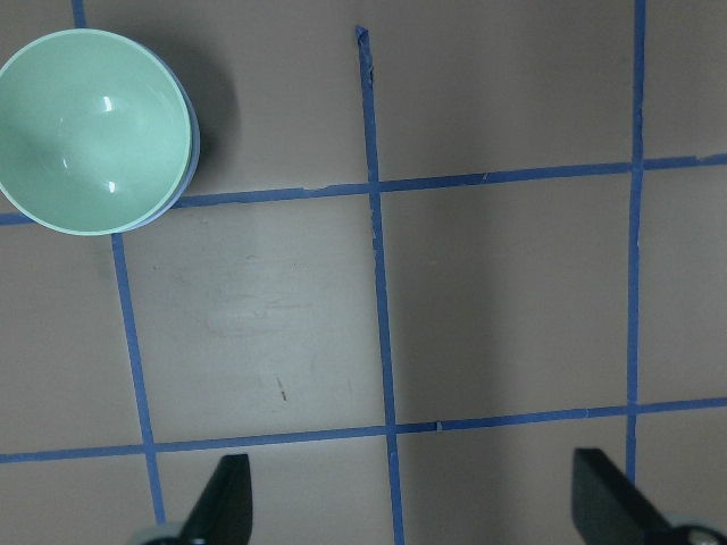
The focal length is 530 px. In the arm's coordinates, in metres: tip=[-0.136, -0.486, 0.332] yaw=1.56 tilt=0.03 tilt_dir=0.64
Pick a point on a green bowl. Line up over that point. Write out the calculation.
Green bowl: pixel (97, 125)
Spot straight below the gripper: (375, 286)
Error right in the image ≈ -0.235 m
Error up in the image ≈ 0.148 m
Image right, in the arm's axes = (cos(yaw), sin(yaw)) = (cos(1.56), sin(1.56)) = (0.011, 1.000)
Image up, in the arm's axes = (-sin(yaw), cos(yaw)) = (-1.000, 0.011)
Move = error right × image right + error up × image up = -0.235 × (0.011, 1.000) + 0.148 × (-1.000, 0.011) = (-0.151, -0.233) m
Target = tip + move = (-0.136, -0.486) + (-0.151, -0.233) = (-0.287, -0.719) m
Length of the move = √((-0.151)² + (-0.233)²) = 0.278 m
Lined up before the move (within 0.02 m)? 0.278 ≥ 0.02, so no
